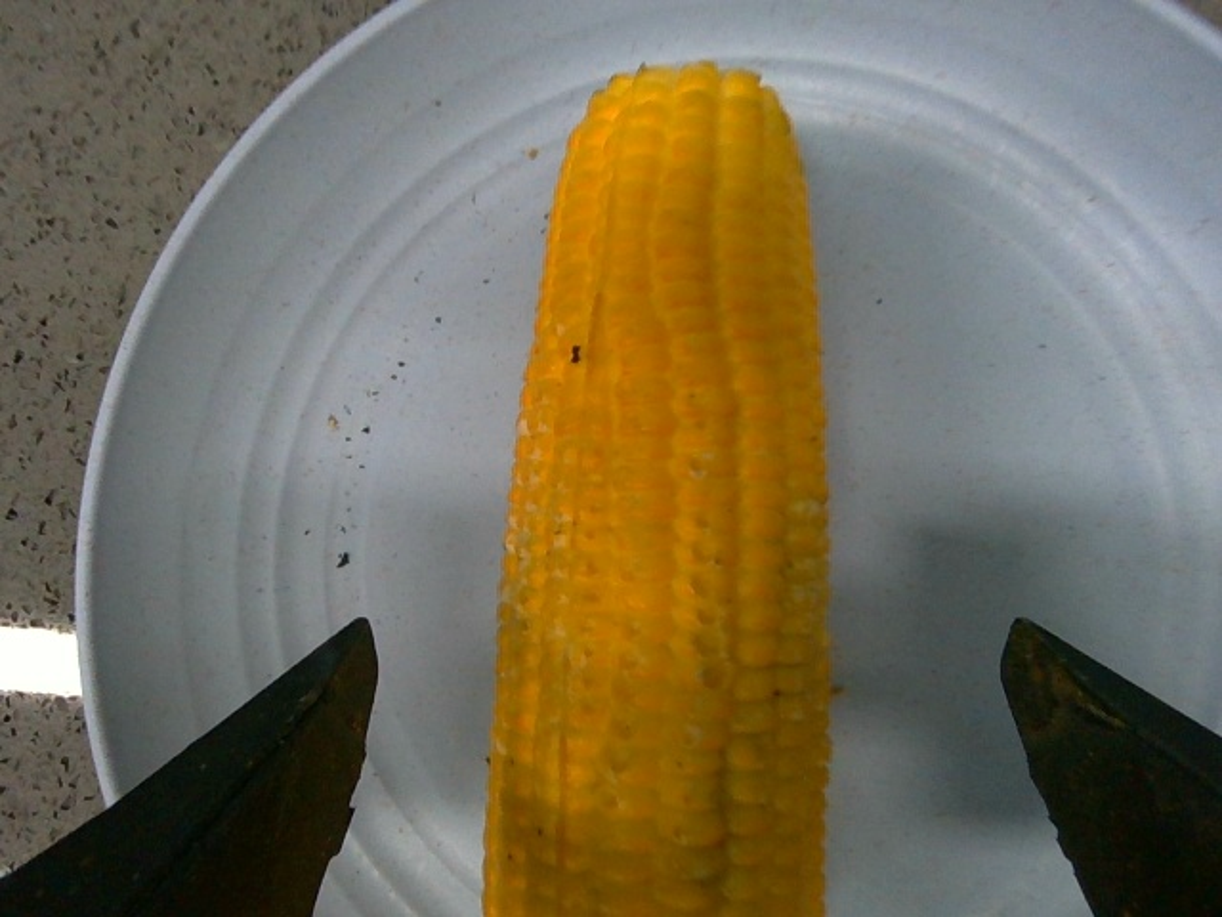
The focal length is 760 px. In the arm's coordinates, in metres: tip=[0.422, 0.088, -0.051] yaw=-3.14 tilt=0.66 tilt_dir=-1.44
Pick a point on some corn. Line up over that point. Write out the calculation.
Corn: pixel (663, 688)
Going straight down, the gripper lands at: (671, 638)
Gap right in the picture: about -0.001 m
Gap up in the picture: about -0.006 m
Picture right, in the arm's axes = (cos(yaw), sin(yaw)) = (cos(-3.14), sin(-3.14)) = (-1.000, -0.002)
Picture up, in the arm's axes = (-sin(yaw), cos(yaw)) = (0.002, -1.000)
Move = gap right * picture right + gap up * picture up = -0.001 * (-1.000, -0.002) + (-0.006) * (0.002, -1.000) = (0.001, 0.006) m
Goal = tip + move = (0.422, 0.088) + (0.001, 0.006) = (0.423, 0.094) m
Length of the move = sqrt(0.001^2 + 0.006^2) = 0.006 m
Lined up before the move (within 0.02 m)? 0.006 < 0.02, so yes
